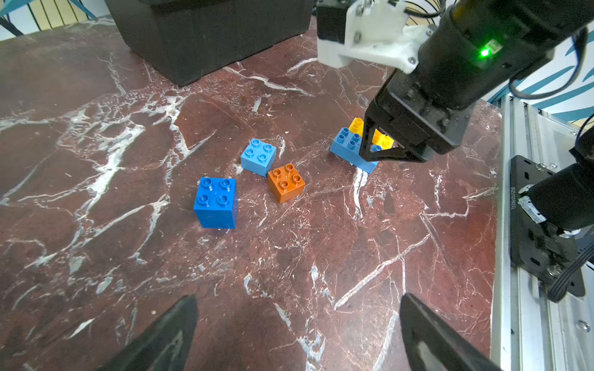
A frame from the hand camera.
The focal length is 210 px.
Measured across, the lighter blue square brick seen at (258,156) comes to 1.4 inches.
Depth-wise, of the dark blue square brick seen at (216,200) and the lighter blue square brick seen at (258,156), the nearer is the dark blue square brick.
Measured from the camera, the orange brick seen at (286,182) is 9.0 inches away.
